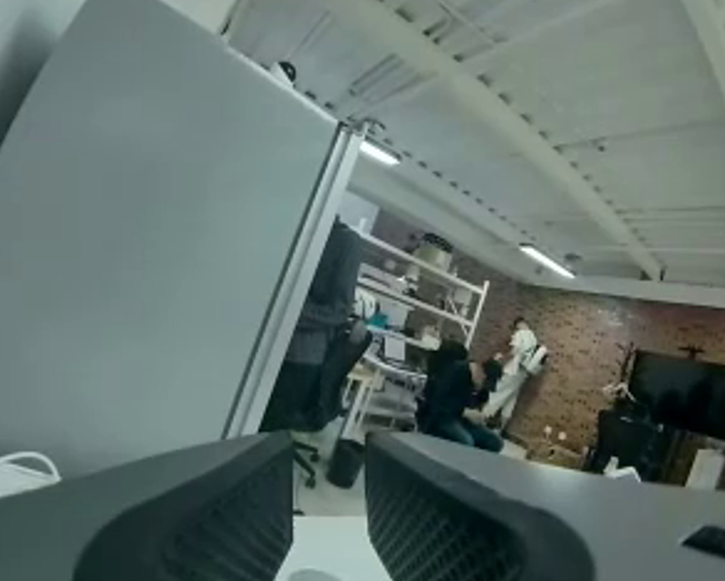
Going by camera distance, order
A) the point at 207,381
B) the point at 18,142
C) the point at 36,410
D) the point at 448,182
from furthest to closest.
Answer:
1. the point at 448,182
2. the point at 207,381
3. the point at 36,410
4. the point at 18,142

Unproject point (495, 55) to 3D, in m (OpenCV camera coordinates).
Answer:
(0.832, -1.403, 1.950)

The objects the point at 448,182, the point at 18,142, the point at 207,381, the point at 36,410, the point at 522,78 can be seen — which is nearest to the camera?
the point at 18,142

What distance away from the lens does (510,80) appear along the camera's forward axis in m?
2.26

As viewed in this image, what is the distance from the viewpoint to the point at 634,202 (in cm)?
312.3

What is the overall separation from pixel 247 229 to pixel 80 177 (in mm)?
278

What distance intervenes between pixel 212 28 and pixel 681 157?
3168 millimetres

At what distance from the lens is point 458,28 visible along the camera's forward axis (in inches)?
77.00

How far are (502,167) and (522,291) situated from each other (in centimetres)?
226.3

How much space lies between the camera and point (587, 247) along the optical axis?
4.28 m

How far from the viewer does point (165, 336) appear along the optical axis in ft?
1.85

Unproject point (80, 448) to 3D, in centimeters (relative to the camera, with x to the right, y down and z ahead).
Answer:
(-44.8, 27.0, 50.4)

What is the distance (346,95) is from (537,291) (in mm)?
3668

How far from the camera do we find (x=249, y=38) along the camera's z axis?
8.720 feet

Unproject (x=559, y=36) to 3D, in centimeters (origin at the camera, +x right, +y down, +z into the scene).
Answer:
(116.3, -142.0, 172.5)

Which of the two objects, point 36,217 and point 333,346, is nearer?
point 36,217

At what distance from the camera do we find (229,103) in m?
0.55

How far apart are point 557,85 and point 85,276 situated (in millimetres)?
2739

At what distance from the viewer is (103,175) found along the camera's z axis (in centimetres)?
45.5

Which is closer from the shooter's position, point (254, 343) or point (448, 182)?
point (254, 343)

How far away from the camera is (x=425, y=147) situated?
11.944ft

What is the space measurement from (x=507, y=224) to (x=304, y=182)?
443.4 centimetres
